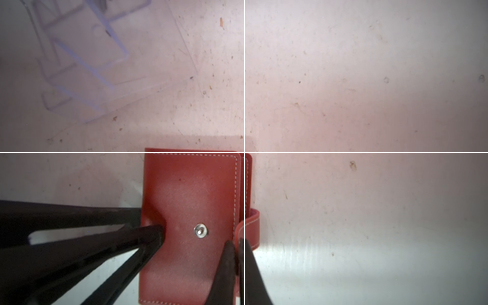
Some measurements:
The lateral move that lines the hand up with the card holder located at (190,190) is 1 in left.
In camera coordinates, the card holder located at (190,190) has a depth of 5 in.
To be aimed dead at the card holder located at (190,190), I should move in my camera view up.
